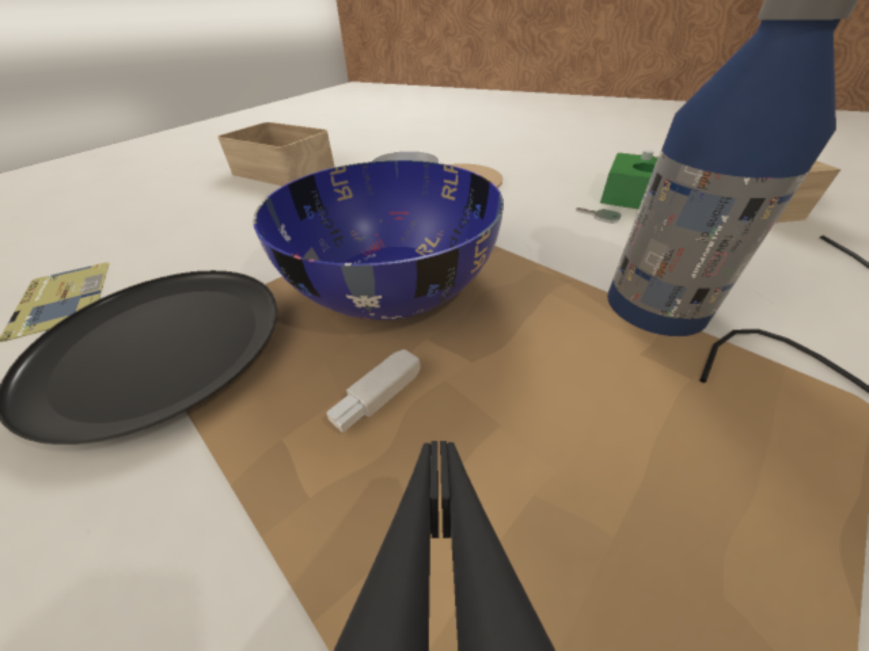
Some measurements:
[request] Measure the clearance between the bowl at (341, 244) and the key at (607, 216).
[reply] 14.3 centimetres
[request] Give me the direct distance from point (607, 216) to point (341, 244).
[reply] 25.7 centimetres
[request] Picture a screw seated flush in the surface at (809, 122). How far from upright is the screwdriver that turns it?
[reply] 60 deg
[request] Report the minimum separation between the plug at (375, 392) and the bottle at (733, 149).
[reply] 14.2 centimetres
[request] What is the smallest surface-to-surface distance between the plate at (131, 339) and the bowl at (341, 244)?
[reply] 2.0 centimetres
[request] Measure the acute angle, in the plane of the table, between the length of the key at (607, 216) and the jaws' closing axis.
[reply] 37 deg
